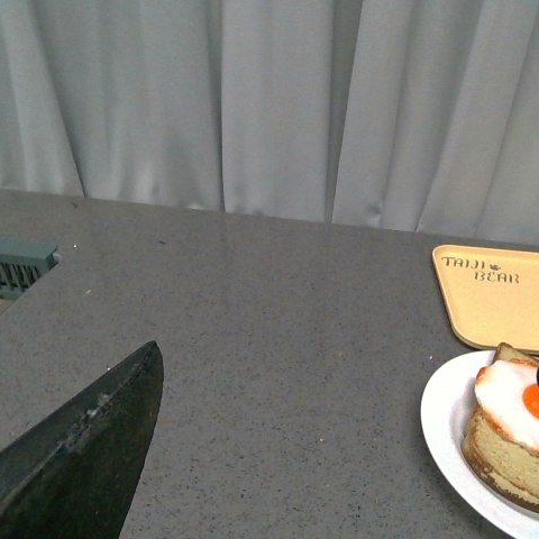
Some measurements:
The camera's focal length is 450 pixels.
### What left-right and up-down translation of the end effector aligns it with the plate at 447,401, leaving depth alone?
Just 12.2cm to the right and 24.2cm down.

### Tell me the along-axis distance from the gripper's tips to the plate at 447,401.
Estimated 22.3cm.

